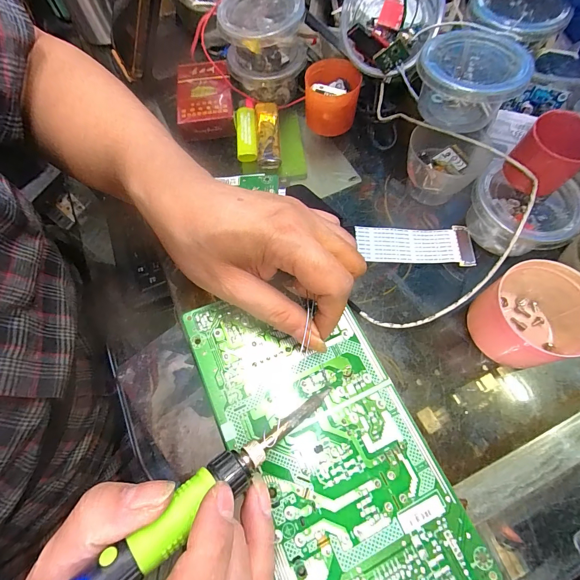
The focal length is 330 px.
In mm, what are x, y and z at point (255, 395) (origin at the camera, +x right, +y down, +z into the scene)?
(-22, 68, 210)

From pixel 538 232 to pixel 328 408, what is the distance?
19.7 centimetres

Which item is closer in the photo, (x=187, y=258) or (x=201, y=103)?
(x=187, y=258)

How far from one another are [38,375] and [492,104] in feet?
1.384

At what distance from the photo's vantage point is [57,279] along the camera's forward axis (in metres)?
0.292

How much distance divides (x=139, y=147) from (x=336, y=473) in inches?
9.76

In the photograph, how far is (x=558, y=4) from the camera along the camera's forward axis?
0.276 meters

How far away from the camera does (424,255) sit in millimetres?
277

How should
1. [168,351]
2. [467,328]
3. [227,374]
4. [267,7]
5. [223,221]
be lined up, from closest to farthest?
[223,221] < [227,374] < [467,328] < [267,7] < [168,351]

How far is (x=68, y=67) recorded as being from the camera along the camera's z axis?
0.897 feet

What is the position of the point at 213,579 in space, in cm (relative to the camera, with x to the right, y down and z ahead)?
(-2.8, 10.7, 12.0)

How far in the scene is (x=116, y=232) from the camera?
443mm

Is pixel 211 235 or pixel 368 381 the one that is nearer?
pixel 211 235

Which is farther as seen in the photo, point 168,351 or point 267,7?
point 168,351

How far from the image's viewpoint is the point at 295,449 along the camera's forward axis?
20.0cm

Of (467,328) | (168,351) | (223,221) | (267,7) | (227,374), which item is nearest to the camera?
(223,221)

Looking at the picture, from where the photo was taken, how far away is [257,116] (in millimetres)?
333

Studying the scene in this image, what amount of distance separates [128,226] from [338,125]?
0.295m

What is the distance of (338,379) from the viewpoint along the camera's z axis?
0.218 metres

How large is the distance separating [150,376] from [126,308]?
0.299 ft

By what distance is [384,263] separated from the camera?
27.4cm

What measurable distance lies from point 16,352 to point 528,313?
1.276 ft

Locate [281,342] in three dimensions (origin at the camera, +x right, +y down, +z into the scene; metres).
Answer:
(-0.006, 0.036, 0.226)
